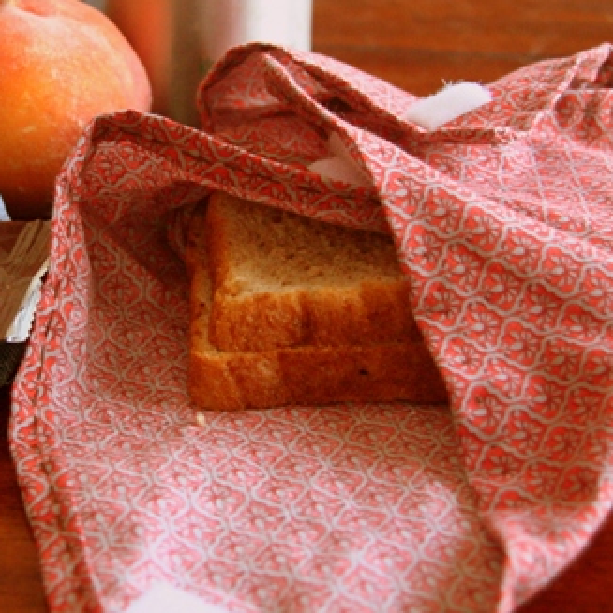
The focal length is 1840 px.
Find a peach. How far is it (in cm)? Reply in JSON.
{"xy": [23, 87], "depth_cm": 58.2}
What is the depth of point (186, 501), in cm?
45.3
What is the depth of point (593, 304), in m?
0.45
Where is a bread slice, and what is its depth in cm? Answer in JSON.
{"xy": [295, 300], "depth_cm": 49.5}
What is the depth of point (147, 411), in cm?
49.2
